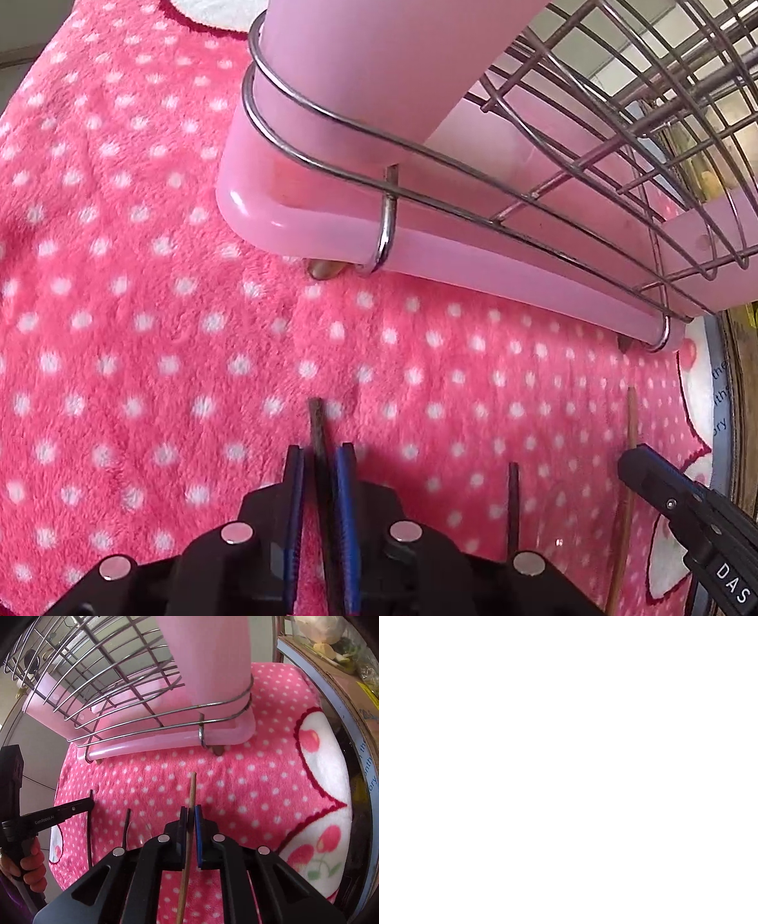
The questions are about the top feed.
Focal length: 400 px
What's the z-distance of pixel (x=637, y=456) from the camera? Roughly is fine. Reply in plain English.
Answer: The distance from the camera to pixel (x=637, y=456) is 16 cm.
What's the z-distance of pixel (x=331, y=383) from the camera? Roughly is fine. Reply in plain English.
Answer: The distance from the camera to pixel (x=331, y=383) is 13 cm.
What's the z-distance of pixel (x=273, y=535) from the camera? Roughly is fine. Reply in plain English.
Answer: The distance from the camera to pixel (x=273, y=535) is 7 cm.
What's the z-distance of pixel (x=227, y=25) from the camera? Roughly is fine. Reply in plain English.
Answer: The distance from the camera to pixel (x=227, y=25) is 16 cm.
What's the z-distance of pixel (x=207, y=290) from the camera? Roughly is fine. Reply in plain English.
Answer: The distance from the camera to pixel (x=207, y=290) is 12 cm.
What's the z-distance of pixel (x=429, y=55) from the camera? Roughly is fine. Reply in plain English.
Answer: The distance from the camera to pixel (x=429, y=55) is 7 cm.
